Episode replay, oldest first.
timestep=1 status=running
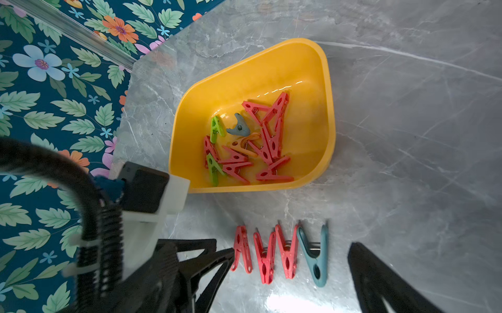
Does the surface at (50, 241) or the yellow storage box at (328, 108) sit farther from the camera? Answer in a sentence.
Between the surface at (50, 241) and the yellow storage box at (328, 108), the one lying at greater depth is the surface at (50, 241).
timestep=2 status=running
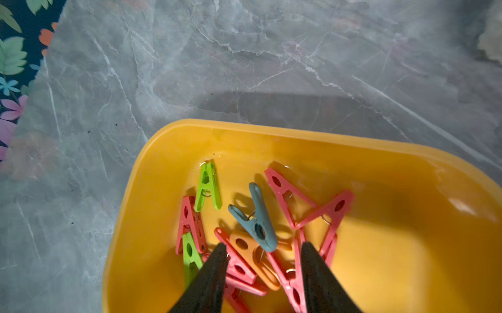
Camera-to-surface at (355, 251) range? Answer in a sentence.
The surface at (355, 251) appears at a camera distance of 15.1 cm.
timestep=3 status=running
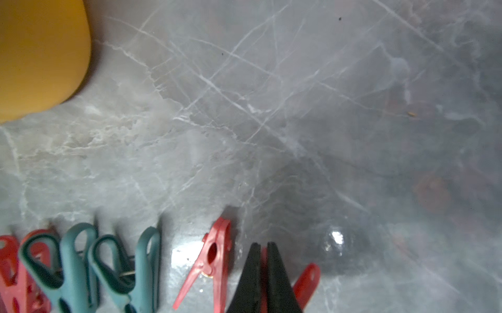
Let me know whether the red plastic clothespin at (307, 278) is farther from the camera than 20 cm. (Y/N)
N
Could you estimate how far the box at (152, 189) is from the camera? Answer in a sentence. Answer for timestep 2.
The box at (152, 189) has a depth from the camera of 15.7 cm.
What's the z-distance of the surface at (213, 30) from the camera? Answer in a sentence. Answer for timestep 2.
The estimated depth of the surface at (213, 30) from the camera is 24.3 cm.
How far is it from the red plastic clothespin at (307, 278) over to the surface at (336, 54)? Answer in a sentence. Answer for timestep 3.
A string stretched from the red plastic clothespin at (307, 278) to the surface at (336, 54) would measure 11.9 cm.
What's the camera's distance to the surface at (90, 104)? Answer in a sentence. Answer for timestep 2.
Seen from the camera, the surface at (90, 104) lies at a depth of 28.6 cm.
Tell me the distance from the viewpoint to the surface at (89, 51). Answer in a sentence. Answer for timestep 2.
The distance from the camera to the surface at (89, 51) comes out to 31.5 cm.
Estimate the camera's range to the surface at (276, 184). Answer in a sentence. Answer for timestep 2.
Judging by eye, the surface at (276, 184) is 17.3 cm from the camera.
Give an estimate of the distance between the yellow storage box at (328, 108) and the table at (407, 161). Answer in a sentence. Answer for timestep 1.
The actual distance between the yellow storage box at (328, 108) and the table at (407, 161) is close to 10.0 cm.
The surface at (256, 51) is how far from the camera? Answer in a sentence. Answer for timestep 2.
Along the camera's viewing axis, the surface at (256, 51) is 21.8 cm out.
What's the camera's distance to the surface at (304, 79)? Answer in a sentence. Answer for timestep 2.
The estimated depth of the surface at (304, 79) from the camera is 19.4 cm.
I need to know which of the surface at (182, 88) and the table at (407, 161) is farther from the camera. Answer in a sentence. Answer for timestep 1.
Of the surface at (182, 88) and the table at (407, 161), the one sitting further away is the surface at (182, 88).
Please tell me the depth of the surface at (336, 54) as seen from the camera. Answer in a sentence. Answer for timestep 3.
Along the camera's viewing axis, the surface at (336, 54) is 10.3 cm out.
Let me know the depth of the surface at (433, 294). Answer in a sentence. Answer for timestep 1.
The distance from the camera to the surface at (433, 294) comes out to 15.2 cm.
